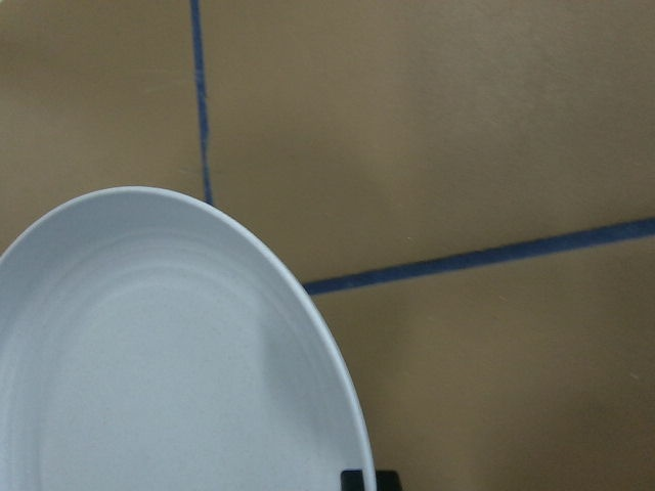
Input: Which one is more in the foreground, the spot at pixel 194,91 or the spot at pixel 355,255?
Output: spot at pixel 355,255
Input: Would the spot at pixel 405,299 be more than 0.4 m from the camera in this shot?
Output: No.
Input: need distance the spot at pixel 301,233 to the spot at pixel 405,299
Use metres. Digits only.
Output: 0.092
